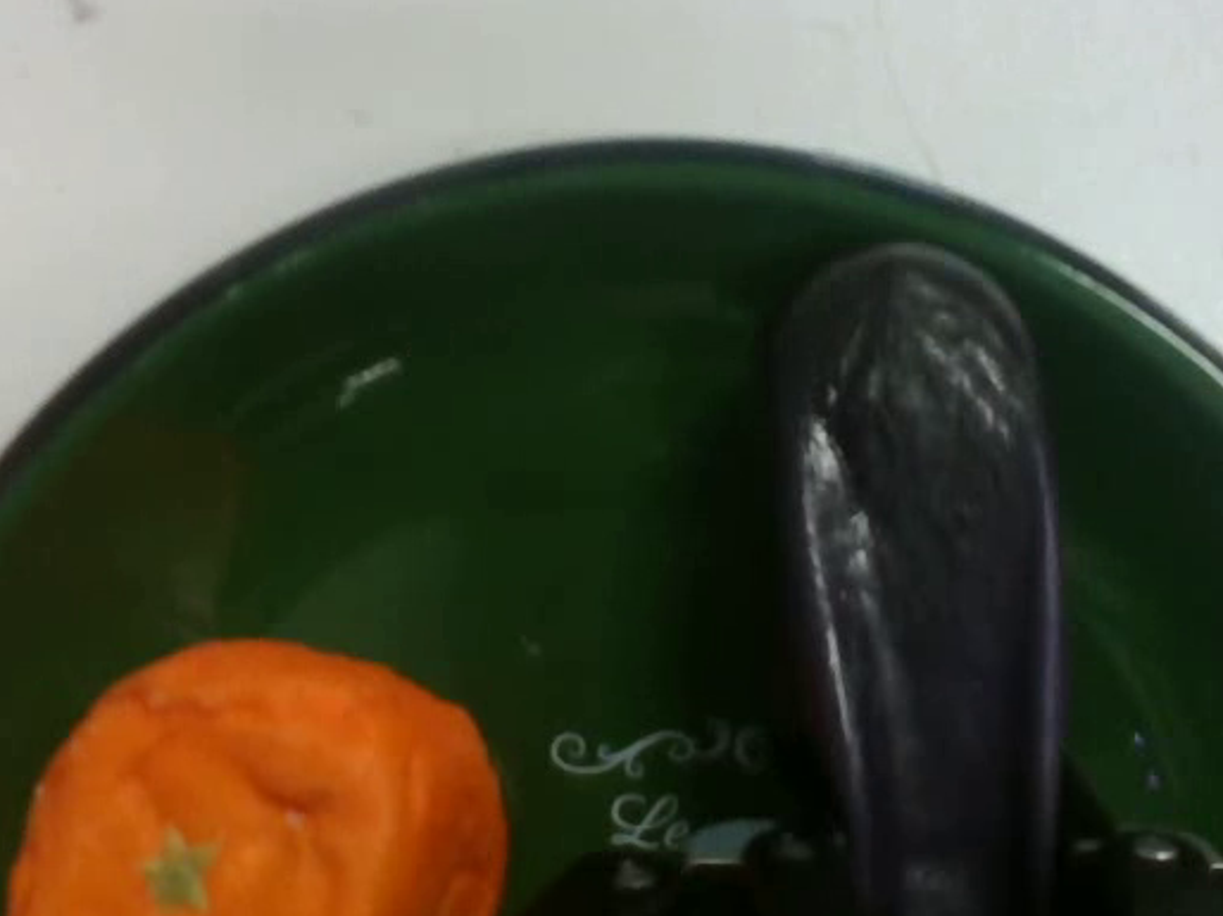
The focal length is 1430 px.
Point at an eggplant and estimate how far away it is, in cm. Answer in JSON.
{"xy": [917, 593], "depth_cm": 15.9}
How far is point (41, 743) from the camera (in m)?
0.214
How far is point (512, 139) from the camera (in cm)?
24.3
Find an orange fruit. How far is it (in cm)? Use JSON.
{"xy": [262, 871], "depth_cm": 17.7}
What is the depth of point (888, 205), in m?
0.212
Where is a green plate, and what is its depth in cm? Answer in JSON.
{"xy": [512, 403], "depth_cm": 23.1}
